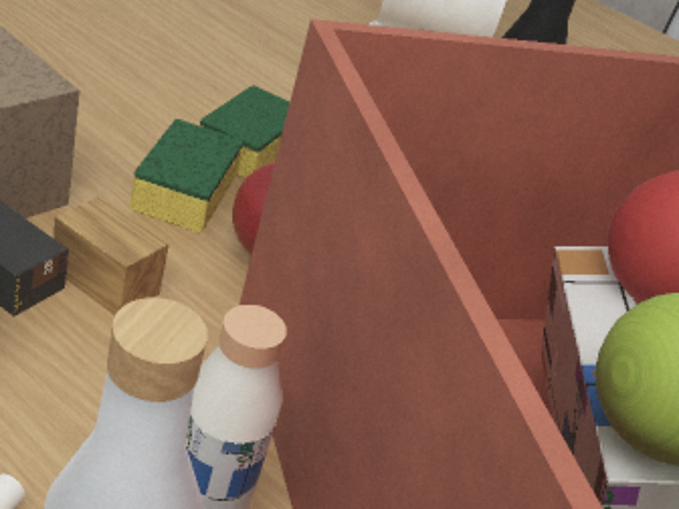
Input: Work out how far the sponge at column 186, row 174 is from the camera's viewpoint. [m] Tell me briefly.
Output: Depth: 0.721 metres.
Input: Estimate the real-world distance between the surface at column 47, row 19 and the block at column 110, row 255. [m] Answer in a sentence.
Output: My estimate is 0.430 metres.
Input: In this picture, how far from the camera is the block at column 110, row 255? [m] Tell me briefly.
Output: Looks like 0.611 metres.
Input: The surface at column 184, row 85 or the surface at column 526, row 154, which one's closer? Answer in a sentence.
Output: Pretty sure it's the surface at column 526, row 154.
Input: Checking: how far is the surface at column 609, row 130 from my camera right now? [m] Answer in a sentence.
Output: That's 0.642 metres.
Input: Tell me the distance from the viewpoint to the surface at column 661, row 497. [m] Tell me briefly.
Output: Roughly 0.444 metres.
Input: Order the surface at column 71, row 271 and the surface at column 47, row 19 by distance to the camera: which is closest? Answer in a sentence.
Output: The closer one is the surface at column 71, row 271.
